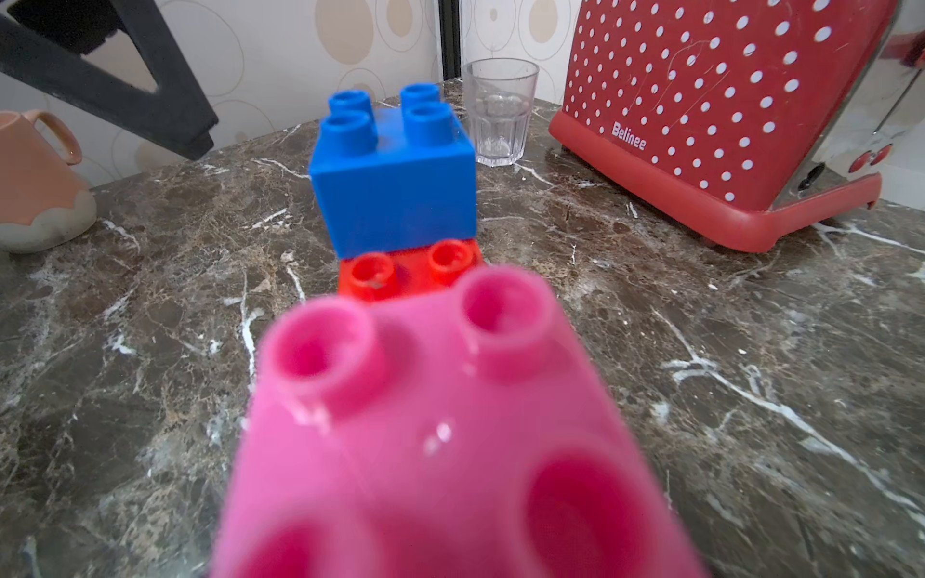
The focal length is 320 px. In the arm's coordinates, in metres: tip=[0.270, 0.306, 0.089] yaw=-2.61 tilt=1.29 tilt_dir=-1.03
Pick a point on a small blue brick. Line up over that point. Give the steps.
Small blue brick: pixel (395, 184)
Going straight down, the gripper lands at: (469, 542)
Error right in the picture ≈ -0.010 m
Error up in the picture ≈ 0.022 m
Picture right, in the arm's axes = (cos(yaw), sin(yaw)) = (cos(-2.61), sin(-2.61)) = (-0.862, -0.507)
Picture up, in the arm's axes = (-sin(yaw), cos(yaw)) = (0.507, -0.862)
Move = error right · picture right + error up · picture up = -0.010 · (-0.862, -0.507) + 0.022 · (0.507, -0.862) = (0.020, -0.014) m
Target = tip + move = (0.270, 0.306) + (0.020, -0.014) = (0.290, 0.292) m
Length of the move = √(0.020² + (-0.014)²) = 0.024 m
Lined up before moving (within 0.02 m)? 0.024 ≥ 0.02, so no
